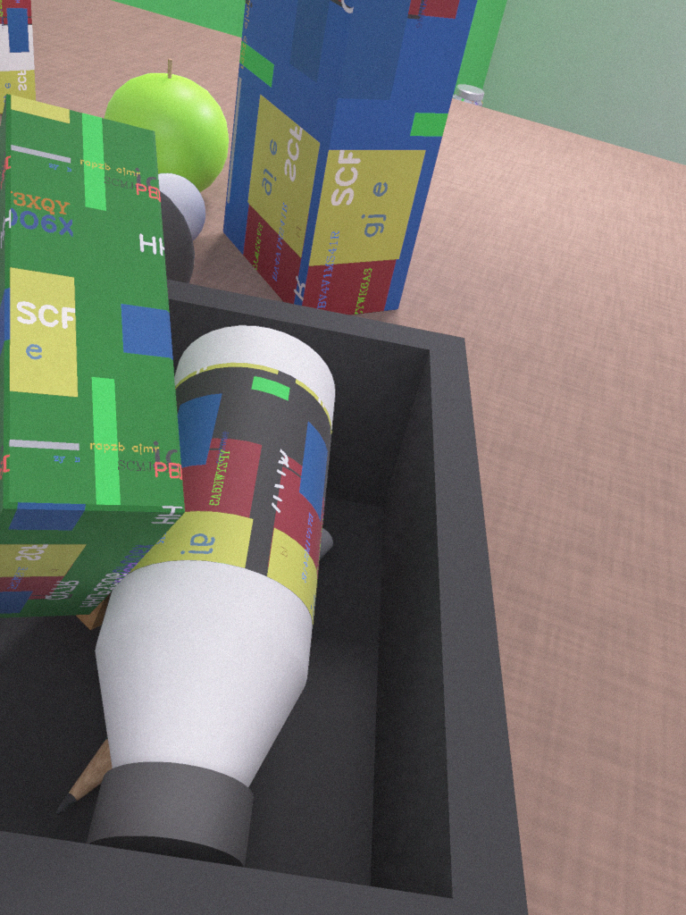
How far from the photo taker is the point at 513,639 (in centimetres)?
28.0

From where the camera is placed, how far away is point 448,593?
18.5cm

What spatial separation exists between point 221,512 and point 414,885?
8.5 cm

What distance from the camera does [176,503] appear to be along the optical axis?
0.457ft

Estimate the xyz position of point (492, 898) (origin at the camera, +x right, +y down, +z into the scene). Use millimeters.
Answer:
(25, 73, 134)

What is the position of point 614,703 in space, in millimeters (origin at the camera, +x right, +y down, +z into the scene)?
(89, 81, 267)

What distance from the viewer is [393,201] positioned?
1.318 ft

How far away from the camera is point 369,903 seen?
0.130m

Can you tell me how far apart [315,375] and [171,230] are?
0.539 ft

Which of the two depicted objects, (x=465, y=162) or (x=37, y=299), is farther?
(x=465, y=162)

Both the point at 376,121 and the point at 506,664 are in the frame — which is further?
the point at 376,121

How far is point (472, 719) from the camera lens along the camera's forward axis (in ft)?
0.526

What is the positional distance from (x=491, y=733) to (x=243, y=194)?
36.4 cm

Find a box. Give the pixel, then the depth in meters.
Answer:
(81, 359), 0.142 meters

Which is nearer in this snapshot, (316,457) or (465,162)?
(316,457)

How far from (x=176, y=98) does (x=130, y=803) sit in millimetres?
416

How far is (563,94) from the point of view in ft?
10.592

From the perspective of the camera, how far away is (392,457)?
0.299 metres
